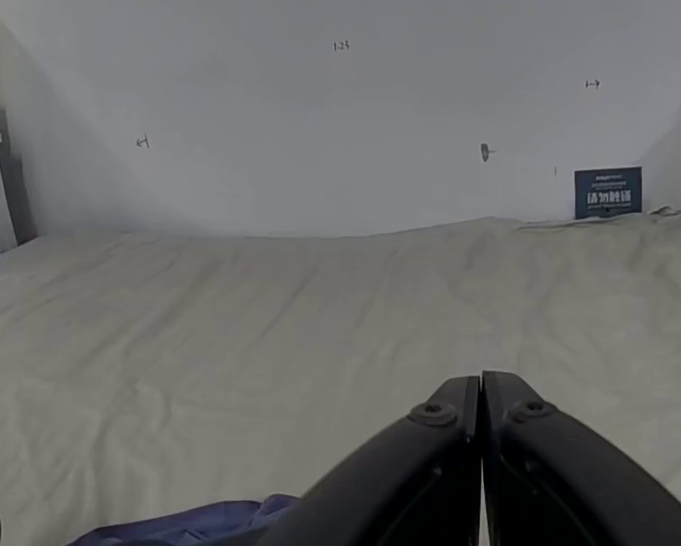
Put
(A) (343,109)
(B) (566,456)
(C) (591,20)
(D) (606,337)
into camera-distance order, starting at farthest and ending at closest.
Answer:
(A) (343,109) > (C) (591,20) > (D) (606,337) > (B) (566,456)

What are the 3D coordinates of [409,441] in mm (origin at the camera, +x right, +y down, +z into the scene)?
(11, 30, 85)

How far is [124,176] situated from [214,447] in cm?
111.6

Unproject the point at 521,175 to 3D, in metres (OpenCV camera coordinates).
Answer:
(0.439, -0.235, 1.109)

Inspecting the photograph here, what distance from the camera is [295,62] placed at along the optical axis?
3.768 feet

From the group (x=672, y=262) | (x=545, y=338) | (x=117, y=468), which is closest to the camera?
(x=117, y=468)

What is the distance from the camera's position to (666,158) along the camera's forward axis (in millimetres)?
985

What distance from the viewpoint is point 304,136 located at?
1.217 metres

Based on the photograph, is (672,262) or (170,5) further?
(170,5)

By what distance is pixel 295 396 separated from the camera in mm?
634

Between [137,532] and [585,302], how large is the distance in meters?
0.681

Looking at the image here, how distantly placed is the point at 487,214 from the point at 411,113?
0.320 m

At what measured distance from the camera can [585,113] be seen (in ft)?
3.294

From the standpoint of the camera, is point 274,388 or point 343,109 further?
point 343,109

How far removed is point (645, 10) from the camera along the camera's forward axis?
0.859 meters

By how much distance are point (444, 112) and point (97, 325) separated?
0.892 m

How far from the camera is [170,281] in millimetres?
1045

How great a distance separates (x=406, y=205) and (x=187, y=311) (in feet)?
1.987

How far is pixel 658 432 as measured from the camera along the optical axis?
1.386ft

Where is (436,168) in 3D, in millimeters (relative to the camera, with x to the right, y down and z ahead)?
(234, -256, 1158)

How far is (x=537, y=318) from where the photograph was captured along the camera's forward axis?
68.7 centimetres

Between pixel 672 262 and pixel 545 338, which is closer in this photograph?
pixel 545 338

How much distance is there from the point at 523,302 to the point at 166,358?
1.881 ft
